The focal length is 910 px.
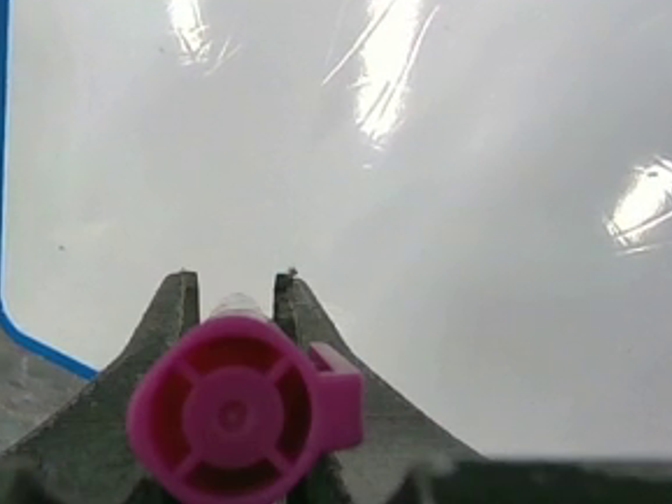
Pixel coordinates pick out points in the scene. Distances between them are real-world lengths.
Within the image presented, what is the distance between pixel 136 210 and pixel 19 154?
0.059m

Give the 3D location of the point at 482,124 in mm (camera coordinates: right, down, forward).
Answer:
(41, -37, 261)

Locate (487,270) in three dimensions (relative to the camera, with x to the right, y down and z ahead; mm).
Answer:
(44, 5, 275)

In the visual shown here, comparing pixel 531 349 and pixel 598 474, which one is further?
pixel 531 349

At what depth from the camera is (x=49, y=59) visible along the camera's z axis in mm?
324

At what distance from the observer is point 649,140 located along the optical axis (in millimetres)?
243

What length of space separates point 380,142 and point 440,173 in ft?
0.068

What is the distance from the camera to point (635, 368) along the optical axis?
265 mm

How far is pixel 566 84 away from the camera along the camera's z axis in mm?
248

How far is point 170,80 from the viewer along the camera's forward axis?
30.3cm

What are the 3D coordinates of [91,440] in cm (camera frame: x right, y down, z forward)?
(-2.3, 1.8, 8.4)

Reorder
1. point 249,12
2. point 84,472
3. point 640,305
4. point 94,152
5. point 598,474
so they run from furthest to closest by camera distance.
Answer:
point 94,152, point 249,12, point 640,305, point 84,472, point 598,474

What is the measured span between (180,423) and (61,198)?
282 mm

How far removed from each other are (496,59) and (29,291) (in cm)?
21.8

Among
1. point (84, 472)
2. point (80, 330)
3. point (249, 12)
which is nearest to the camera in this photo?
point (84, 472)

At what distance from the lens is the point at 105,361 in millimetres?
361

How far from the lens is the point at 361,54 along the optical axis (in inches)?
10.66

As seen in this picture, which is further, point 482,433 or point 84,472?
point 482,433

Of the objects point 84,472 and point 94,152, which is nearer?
point 84,472

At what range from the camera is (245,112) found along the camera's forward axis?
0.295m

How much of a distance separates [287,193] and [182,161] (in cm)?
4.2

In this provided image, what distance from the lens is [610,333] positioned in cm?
26.5

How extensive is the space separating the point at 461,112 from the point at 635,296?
6.9 centimetres
